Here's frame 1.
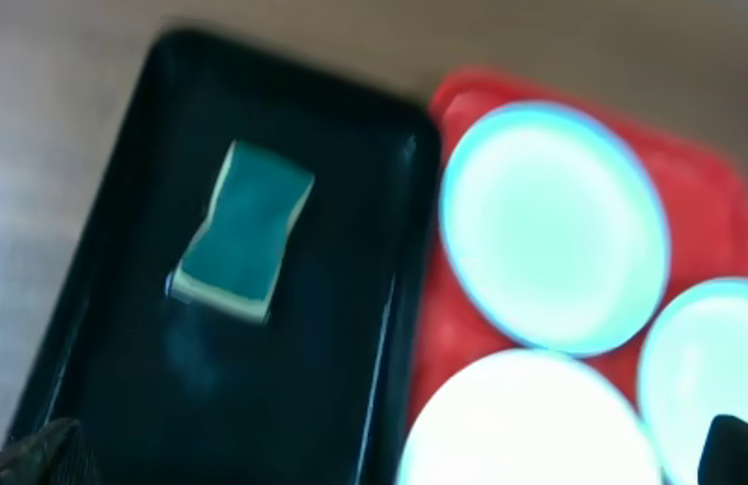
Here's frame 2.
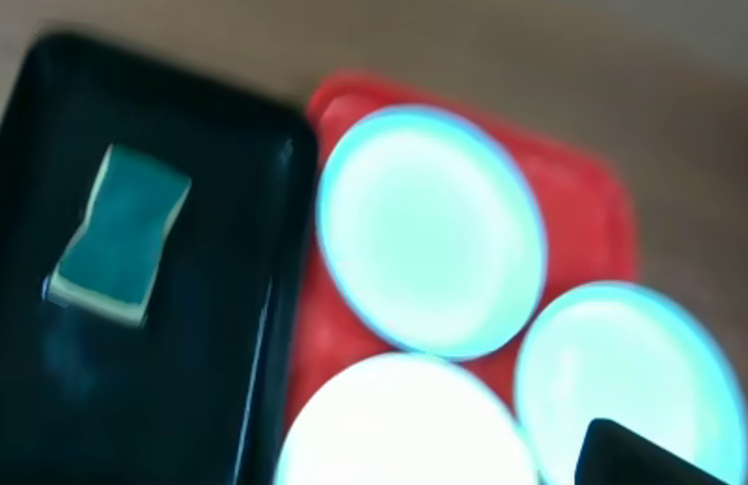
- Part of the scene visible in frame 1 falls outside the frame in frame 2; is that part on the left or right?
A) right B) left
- B
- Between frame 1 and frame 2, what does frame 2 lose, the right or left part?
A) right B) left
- B
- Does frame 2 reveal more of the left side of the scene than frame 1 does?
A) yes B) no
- B
